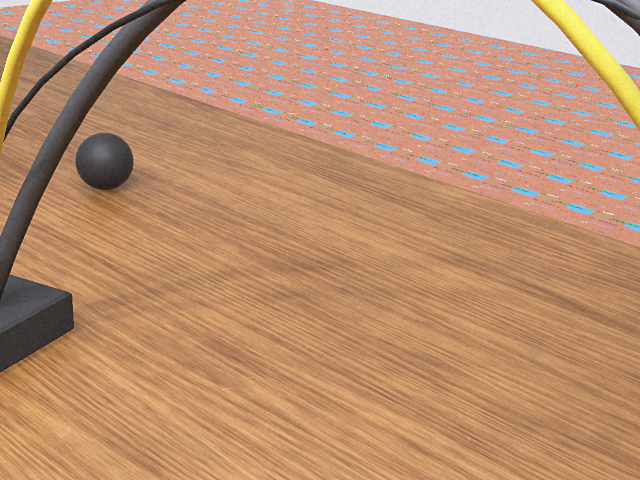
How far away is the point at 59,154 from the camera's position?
0.59 m

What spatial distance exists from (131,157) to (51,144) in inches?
12.12

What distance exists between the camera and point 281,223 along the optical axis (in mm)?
847

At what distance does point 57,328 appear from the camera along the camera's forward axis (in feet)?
2.11

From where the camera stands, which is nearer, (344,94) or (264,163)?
(264,163)

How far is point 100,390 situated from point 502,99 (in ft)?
12.61

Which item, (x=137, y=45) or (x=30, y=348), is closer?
(x=137, y=45)

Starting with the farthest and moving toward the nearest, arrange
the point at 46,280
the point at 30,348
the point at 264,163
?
the point at 264,163, the point at 46,280, the point at 30,348

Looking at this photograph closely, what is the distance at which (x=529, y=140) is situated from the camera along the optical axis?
372.8 centimetres

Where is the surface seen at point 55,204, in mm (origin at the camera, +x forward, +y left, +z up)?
(866, 226, 30)

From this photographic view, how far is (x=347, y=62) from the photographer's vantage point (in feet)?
15.75

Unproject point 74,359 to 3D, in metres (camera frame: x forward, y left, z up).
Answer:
(0.625, 0.151, -0.074)

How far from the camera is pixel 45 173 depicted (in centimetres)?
59.4

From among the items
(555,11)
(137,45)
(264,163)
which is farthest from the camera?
(264,163)

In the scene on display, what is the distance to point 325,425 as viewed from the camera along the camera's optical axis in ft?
1.86

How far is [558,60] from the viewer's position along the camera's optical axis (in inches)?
197.88

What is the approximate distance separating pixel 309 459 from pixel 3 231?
23.2 cm

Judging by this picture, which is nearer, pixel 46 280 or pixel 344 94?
pixel 46 280

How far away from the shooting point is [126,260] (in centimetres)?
76.5

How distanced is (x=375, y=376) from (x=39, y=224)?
0.34m

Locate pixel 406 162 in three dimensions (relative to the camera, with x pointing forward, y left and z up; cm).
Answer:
(343.1, -29.3, 26.2)

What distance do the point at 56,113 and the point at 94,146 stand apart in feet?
0.89
